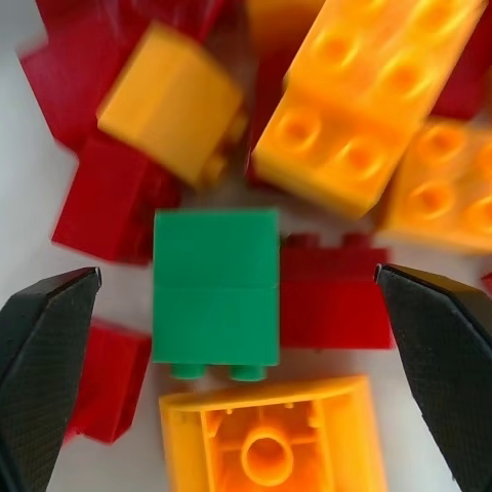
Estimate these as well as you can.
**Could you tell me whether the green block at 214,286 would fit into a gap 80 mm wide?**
yep

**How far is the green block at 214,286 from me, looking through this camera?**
Looking through the camera, the green block at 214,286 is about 98 mm away.

